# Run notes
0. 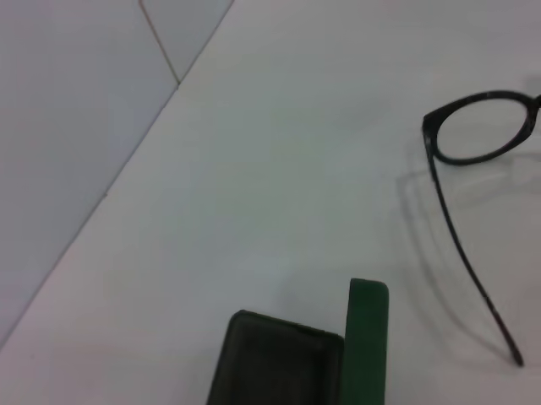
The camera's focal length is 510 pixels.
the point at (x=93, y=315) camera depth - 13.3 in
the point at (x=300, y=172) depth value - 14.7 in
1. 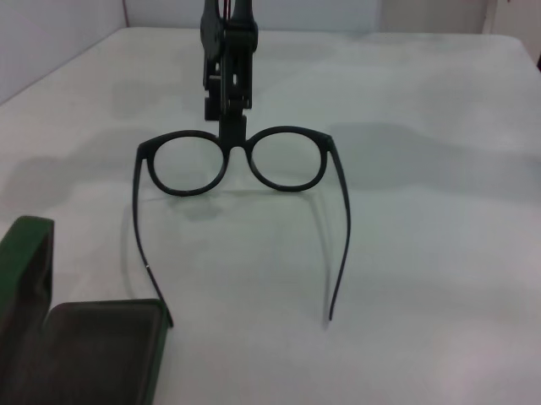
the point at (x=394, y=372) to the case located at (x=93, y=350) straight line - 6.2 in
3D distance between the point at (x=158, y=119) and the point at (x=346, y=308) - 12.5 in
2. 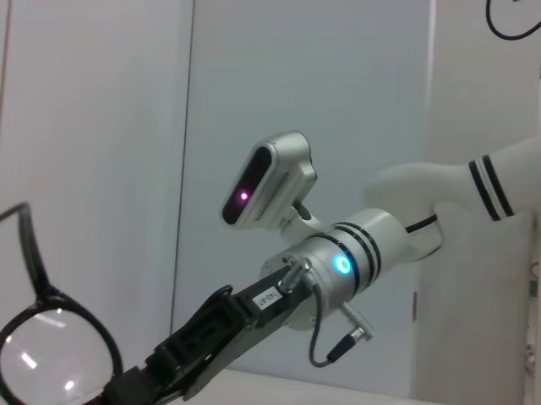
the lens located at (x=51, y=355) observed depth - 23.4 in
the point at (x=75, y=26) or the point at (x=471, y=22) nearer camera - the point at (x=75, y=26)
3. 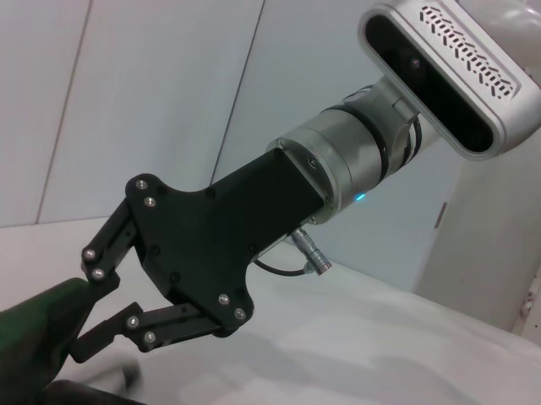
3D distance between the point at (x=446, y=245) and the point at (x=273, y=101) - 49.7 in
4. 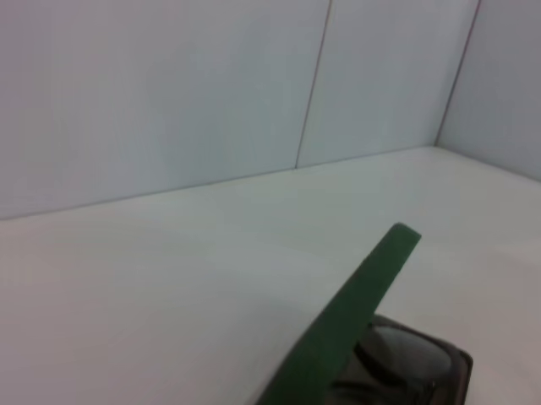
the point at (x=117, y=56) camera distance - 15.1 in
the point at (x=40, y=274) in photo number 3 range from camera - 18.2 in
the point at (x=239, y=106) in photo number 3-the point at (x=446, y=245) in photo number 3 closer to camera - the point at (x=239, y=106) in photo number 3
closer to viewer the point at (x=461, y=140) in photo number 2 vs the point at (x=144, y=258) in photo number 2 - the point at (x=144, y=258) in photo number 2
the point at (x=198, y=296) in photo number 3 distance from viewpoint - 10.2 in
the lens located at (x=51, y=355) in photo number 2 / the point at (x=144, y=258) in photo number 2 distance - 8.5 in
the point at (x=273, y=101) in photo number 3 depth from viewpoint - 34.9 in
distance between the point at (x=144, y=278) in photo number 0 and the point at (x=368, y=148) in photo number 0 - 7.2 in
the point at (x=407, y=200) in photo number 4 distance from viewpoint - 23.4 in
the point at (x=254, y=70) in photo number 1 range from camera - 25.6 in
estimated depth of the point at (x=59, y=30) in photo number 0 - 13.7 in
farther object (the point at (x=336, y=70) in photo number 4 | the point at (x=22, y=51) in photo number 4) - the point at (x=336, y=70) in photo number 4
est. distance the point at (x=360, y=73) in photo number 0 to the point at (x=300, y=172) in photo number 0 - 4.6 in
